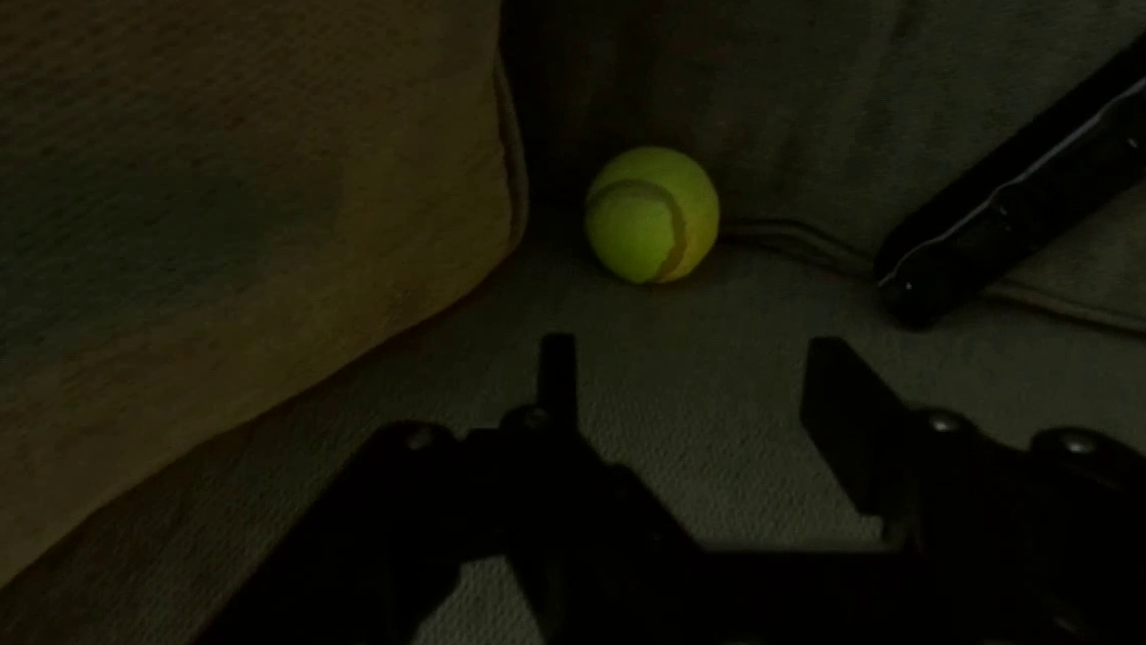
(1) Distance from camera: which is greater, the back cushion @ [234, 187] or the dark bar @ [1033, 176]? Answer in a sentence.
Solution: The dark bar is farther.
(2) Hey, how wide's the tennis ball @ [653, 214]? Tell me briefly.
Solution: The tennis ball @ [653, 214]: about 6.0cm.
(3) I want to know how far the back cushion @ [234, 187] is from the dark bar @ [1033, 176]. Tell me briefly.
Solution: Roughly 31.2cm in a straight line.
